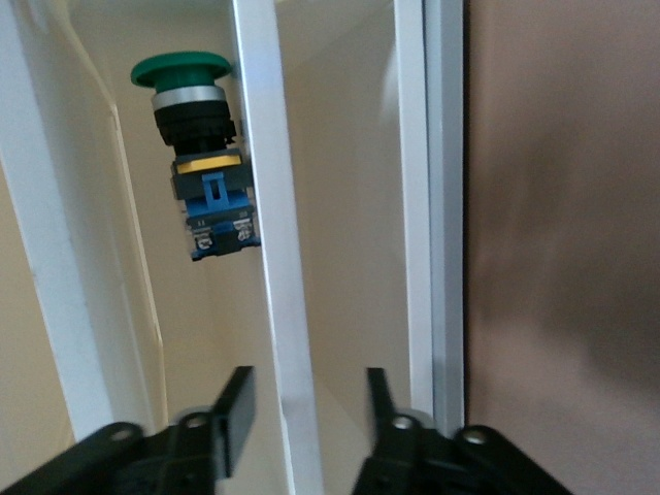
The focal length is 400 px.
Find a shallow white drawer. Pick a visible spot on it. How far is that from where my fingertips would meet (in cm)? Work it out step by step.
Where the fingertips would meet: at (308, 403), depth: about 16.4 cm
Shallow white drawer: at (271, 259), depth: about 12.7 cm
Ahead = object depth - fingertip depth = 12.7 - 16.4 = -3.7 cm
Right of the fingertips: about -0.9 cm
Down from the fingertips: about -6.0 cm
Total distance = sqrt(ahead^2 + right^2 + down^2) = sqrt((-3.7)^2 + (-0.9)^2 + (-6.0)^2) = 7.1 cm
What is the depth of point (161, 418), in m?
0.316
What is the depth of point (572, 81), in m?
0.125
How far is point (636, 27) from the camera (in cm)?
10.7
